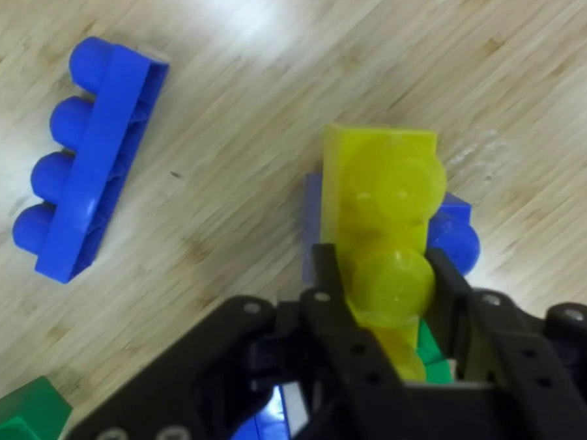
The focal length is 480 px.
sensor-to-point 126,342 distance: 12 in
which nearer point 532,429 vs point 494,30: Point 532,429
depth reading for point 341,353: 4 in
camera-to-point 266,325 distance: 5 in
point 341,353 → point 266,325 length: 1 in
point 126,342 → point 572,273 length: 11 in
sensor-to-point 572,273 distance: 12 in
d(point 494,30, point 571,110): 3 in
